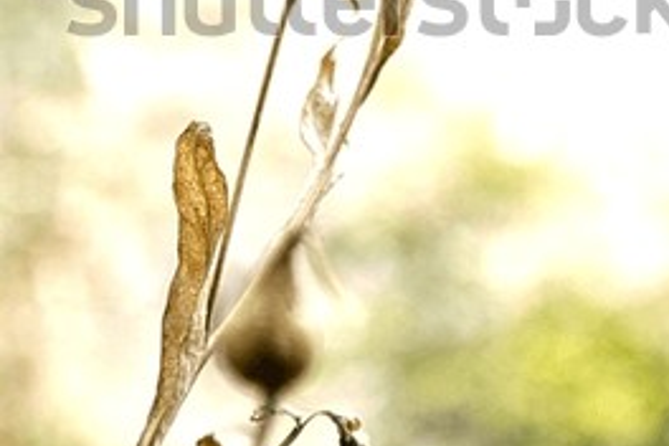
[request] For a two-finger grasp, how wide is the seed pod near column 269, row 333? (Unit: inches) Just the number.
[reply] 0.5
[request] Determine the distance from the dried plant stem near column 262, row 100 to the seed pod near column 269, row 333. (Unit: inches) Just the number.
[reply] 1.6
